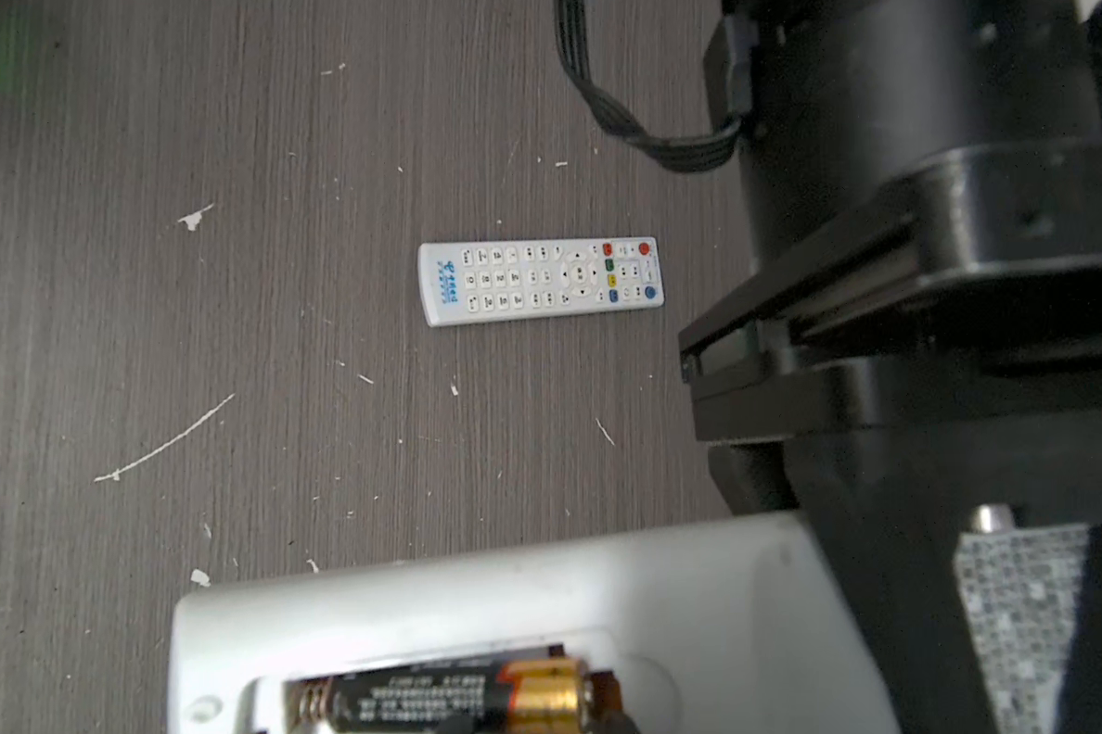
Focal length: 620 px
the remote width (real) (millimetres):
49
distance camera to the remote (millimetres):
412
